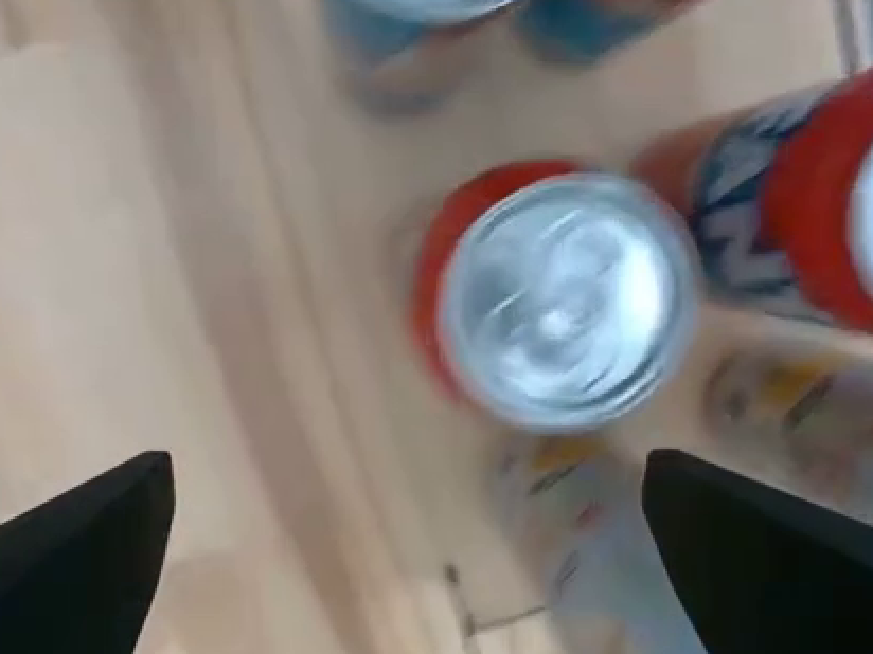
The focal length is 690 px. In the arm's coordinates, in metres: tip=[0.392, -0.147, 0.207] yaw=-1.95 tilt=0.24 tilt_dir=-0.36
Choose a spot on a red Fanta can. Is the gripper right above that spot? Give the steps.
Red Fanta can: pixel (850, 191)
Where the gripper would land: (376, 341)
Error right in the image ≈ 0.094 m
Error up in the image ≈ 0.049 m
Image right, in the arm's axes = (cos(yaw), sin(yaw)) = (cos(-1.95), sin(-1.95)) = (-0.370, -0.929)
Image up, in the arm's axes = (-sin(yaw), cos(yaw)) = (0.929, -0.370)
Move = error right × image right + error up × image up = 0.094 × (-0.370, -0.929) + 0.049 × (0.929, -0.370) = (0.011, -0.105) m
New position = tip + move = (0.392, -0.147) + (0.011, -0.105) = (0.403, -0.252) m
Length of the move = √(0.011² + (-0.105)²) = 0.106 m
Lined up (within 0.02 m)? 0.106 ≥ 0.02, so no
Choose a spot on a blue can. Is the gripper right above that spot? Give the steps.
Blue can: pixel (596, 11)
Where the gripper would land: (376, 341)
Error right in the image ≈ 0.059 m
Error up in the image ≈ 0.106 m
Image right, in the arm's axes = (cos(yaw), sin(yaw)) = (cos(-1.95), sin(-1.95)) = (-0.370, -0.929)
Image up, in the arm's axes = (-sin(yaw), cos(yaw)) = (0.929, -0.370)
Move = error right × image right + error up × image up = 0.059 × (-0.370, -0.929) + 0.106 × (0.929, -0.370) = (0.077, -0.094) m
New position = tip + move = (0.392, -0.147) + (0.077, -0.094) = (0.469, -0.241) m
Length of the move = √(0.077² + (-0.094)²) = 0.122 m
Lined up (within 0.02 m)? 0.122 ≥ 0.02, so no
